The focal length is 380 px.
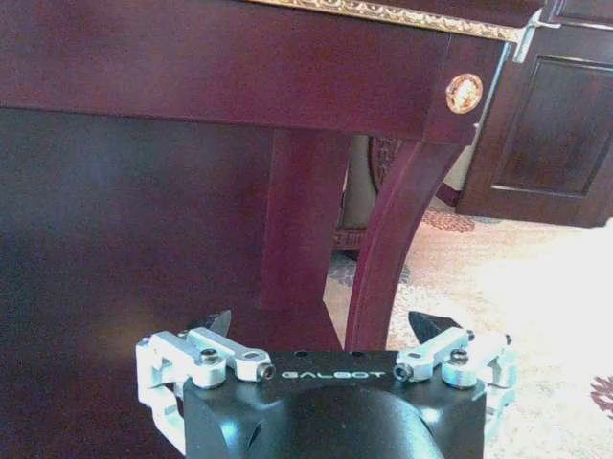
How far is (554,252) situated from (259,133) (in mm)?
1533

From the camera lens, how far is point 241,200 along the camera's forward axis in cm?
87.5

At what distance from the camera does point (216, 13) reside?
0.335 metres

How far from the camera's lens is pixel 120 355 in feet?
2.717

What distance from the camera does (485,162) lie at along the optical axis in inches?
72.36

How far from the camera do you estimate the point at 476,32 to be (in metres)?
0.382

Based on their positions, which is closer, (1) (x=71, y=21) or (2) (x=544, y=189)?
(1) (x=71, y=21)

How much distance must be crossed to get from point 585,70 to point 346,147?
147.6 centimetres

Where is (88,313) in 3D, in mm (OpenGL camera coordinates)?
(-525, -200, -914)

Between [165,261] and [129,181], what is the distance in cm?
21.2

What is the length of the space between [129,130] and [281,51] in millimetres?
519

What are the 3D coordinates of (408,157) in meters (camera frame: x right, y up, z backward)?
(0.133, 0.094, -0.469)

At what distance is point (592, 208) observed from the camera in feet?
6.404

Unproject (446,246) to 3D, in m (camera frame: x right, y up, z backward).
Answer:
(0.626, -0.062, -1.620)

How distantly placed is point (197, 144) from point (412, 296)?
857 mm

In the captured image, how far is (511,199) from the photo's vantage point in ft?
6.266

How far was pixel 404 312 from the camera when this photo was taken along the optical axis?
118.5cm

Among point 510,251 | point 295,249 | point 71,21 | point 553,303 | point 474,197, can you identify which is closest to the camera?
point 71,21

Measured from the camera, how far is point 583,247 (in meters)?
1.759

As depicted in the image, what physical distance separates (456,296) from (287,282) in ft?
2.105

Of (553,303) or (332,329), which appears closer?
(332,329)

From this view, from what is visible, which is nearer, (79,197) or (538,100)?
(79,197)

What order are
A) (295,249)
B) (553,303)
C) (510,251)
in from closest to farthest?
(295,249) → (553,303) → (510,251)
